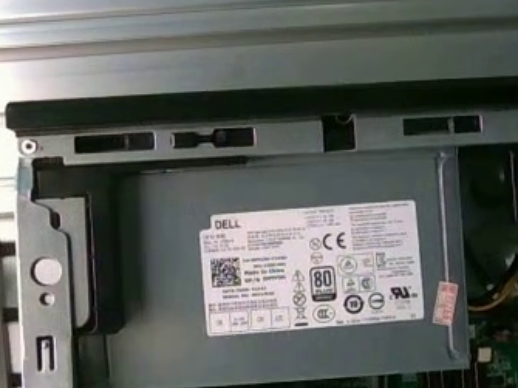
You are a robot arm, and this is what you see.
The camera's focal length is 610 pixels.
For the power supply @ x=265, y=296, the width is 78 mm.
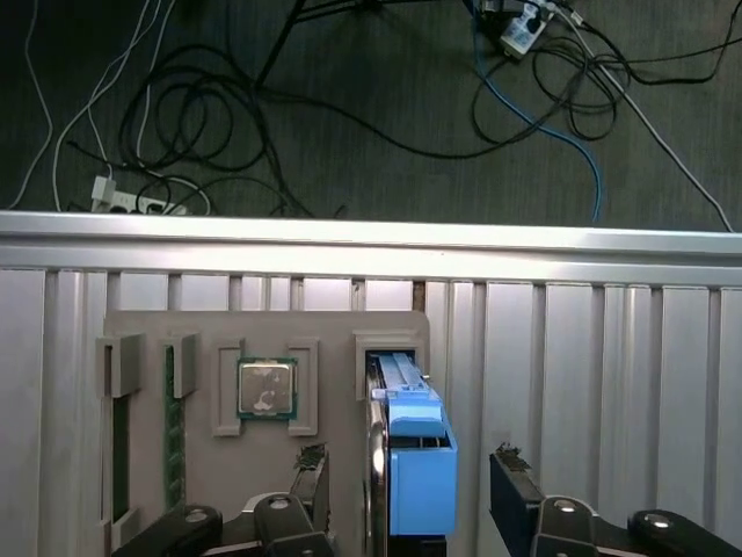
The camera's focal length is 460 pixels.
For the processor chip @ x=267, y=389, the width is 35 mm.
